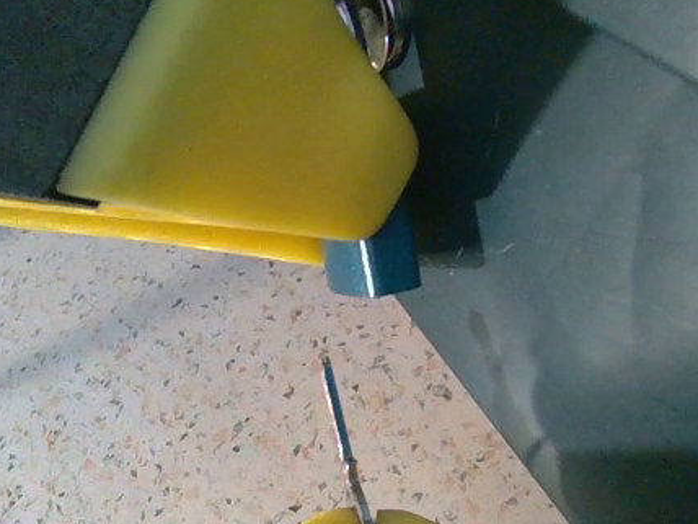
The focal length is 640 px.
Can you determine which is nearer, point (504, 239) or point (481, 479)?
point (504, 239)

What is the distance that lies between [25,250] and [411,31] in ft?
0.74

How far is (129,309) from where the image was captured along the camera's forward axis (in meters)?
0.22

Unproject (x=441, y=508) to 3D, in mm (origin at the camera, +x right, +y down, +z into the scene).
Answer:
(22, 58, 146)

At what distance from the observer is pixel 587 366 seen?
0.08m

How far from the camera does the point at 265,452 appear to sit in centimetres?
17.2

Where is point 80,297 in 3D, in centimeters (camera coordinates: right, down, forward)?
(-9.9, 1.3, 23.7)

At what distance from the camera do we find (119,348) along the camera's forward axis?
0.705 feet

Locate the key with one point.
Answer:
(338, 417)

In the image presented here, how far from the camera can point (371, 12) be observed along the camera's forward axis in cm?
9.2

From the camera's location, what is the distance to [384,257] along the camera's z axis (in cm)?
8.7

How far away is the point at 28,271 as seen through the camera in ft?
0.84

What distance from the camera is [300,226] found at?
0.08 metres

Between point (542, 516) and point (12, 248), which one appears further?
point (12, 248)

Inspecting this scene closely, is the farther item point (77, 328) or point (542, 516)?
point (77, 328)

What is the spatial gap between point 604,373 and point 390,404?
0.09 m

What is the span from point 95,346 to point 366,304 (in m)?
0.10
